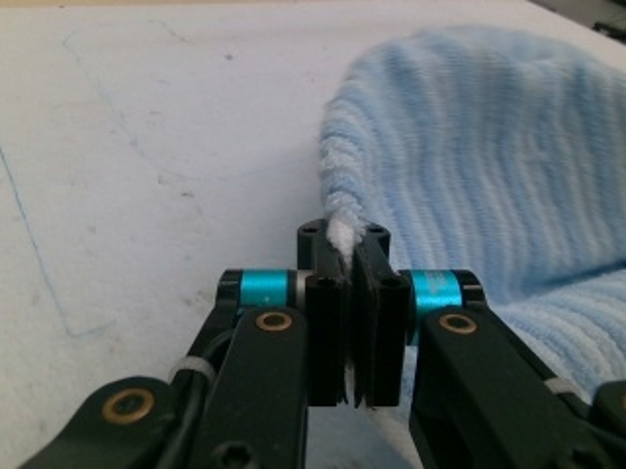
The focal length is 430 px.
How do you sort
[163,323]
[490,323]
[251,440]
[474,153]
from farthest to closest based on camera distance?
[474,153]
[163,323]
[490,323]
[251,440]

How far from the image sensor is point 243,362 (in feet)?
0.201

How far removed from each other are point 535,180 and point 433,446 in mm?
137

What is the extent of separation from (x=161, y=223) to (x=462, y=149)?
0.409 ft

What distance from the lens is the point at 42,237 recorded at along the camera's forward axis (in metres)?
0.152

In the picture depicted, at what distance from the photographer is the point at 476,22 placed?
0.467m

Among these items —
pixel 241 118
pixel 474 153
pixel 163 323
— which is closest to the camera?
pixel 163 323

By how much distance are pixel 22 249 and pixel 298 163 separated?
0.126m

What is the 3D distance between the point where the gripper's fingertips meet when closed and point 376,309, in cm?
3.7

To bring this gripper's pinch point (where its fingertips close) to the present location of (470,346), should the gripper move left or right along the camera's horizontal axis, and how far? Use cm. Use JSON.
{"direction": "right", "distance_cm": 1.9}

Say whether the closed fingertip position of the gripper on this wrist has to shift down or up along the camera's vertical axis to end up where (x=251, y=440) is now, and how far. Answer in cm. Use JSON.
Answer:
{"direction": "down", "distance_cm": 1.6}

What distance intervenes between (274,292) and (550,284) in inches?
5.48

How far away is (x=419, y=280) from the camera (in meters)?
0.084

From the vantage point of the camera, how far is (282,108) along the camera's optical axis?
0.828 ft

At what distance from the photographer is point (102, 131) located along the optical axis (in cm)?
20.2

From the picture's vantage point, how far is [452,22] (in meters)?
0.449

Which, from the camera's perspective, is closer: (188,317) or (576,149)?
(188,317)

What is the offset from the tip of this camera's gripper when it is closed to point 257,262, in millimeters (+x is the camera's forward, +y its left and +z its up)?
(53, 27, -4)

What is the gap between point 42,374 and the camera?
120 millimetres

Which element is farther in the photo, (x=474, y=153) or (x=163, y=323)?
(x=474, y=153)

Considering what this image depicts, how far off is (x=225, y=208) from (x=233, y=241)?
0.064ft

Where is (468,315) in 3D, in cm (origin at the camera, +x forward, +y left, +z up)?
(7.3, -2.6, -1.4)

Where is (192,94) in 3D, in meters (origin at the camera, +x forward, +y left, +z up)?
(0.242, 0.070, 0.081)

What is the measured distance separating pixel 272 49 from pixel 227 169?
14.7 cm

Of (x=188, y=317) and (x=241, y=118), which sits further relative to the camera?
(x=241, y=118)

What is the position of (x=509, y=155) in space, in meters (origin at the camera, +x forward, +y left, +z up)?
(0.173, -0.079, 0.032)

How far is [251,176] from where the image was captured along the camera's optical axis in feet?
0.663
